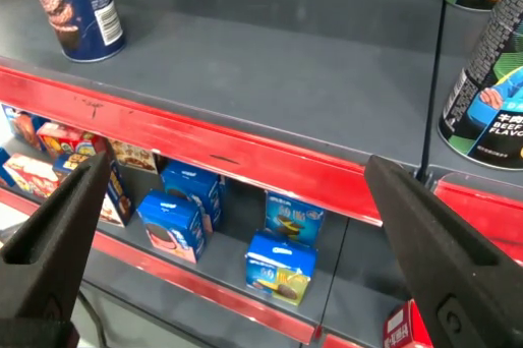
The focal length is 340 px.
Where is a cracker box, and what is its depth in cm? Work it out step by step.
Location: (280, 265)
Edges: (246, 254), (309, 279)
Apparent size = √((309 − 246)² + (279 − 254)²) = 68 px
Real size ≈ 9.4 cm
Depth = focal length × real size / apparent size = 340 × 9.4 / 68 = 47.0 cm
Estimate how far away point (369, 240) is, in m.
0.61
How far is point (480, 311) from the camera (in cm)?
7.0
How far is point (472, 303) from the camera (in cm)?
7.2
